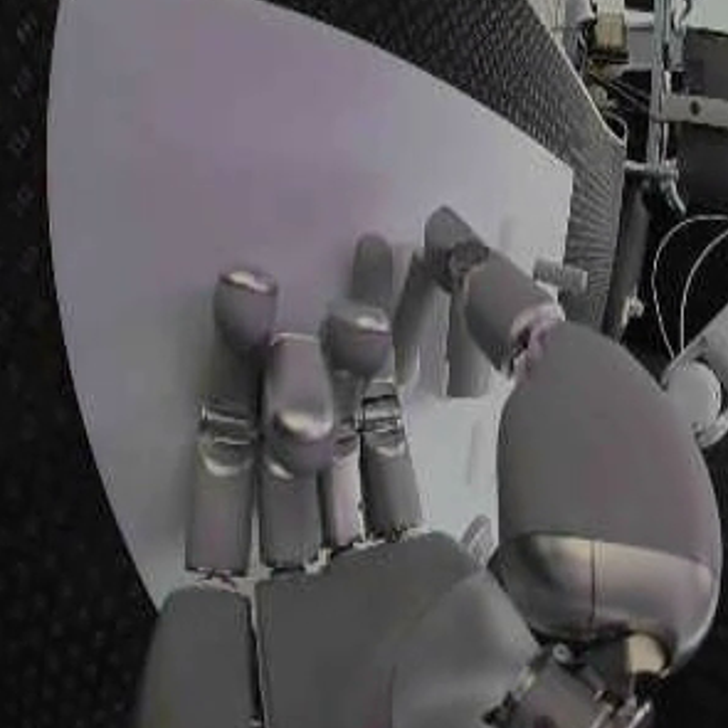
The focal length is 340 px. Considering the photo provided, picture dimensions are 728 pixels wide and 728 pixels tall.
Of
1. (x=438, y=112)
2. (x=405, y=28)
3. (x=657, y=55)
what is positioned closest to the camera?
(x=405, y=28)

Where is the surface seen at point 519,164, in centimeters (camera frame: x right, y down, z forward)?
(10.6, -11.3, 19.8)

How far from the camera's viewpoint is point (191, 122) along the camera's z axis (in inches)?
3.20

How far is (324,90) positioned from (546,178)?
0.712ft

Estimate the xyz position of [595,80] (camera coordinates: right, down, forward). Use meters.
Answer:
(0.774, -0.798, 0.791)

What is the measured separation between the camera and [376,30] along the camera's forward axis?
10.9cm

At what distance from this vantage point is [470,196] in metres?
0.169

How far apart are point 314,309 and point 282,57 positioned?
0.073 m

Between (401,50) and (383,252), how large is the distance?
2.89 inches

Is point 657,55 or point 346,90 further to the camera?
point 657,55

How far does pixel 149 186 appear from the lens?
0.080 metres

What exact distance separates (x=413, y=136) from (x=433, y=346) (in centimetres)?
8.9

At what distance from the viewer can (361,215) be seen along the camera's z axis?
0.129 meters

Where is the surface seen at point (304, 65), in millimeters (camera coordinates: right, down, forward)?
(-24, -81, 97)

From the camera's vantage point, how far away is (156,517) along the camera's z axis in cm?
10.3

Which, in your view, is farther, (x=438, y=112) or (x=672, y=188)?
(x=672, y=188)

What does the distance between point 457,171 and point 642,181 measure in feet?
4.756

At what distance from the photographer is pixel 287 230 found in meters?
0.111

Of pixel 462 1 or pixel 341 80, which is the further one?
pixel 462 1

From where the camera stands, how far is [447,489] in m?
0.237

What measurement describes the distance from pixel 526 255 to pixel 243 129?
0.217 metres

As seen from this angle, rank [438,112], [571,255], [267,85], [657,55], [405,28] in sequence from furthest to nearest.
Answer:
[657,55] > [571,255] > [438,112] > [405,28] > [267,85]

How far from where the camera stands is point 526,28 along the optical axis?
0.569ft
